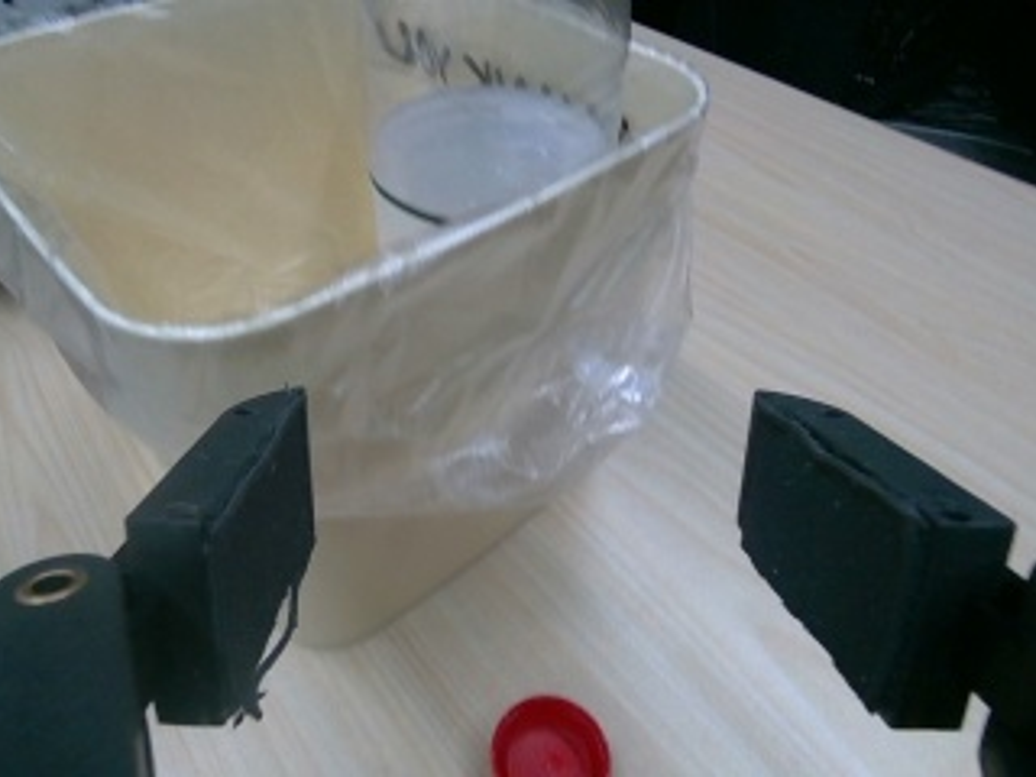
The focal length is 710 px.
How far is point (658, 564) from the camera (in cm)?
24.4
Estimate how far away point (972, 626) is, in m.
0.07
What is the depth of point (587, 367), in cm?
18.5
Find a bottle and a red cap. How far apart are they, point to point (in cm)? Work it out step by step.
Bottle: pixel (493, 111), depth: about 14.6 cm
Red cap: pixel (551, 739), depth: about 20.2 cm
Offset across the image: about 16.0 cm
Depth offset = 20.2 - 14.6 = 5.6 cm
Total distance = sqrt(offset across the image^2 + depth offset^2) = sqrt(16.0^2 + 5.6^2) = 17.0 cm
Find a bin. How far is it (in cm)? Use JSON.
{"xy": [182, 212], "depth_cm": 25.4}
